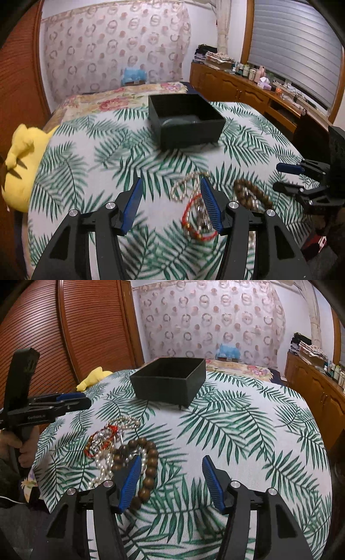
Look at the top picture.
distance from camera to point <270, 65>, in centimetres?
Approximately 113.3 centimetres
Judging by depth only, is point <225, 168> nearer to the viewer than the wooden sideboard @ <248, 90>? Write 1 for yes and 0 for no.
1
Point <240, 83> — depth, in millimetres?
Approximately 1243 millimetres
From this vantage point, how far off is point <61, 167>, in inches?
Approximately 7.3 inches
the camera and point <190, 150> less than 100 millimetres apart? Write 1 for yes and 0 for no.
0
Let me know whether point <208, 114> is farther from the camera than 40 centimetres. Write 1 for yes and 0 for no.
0
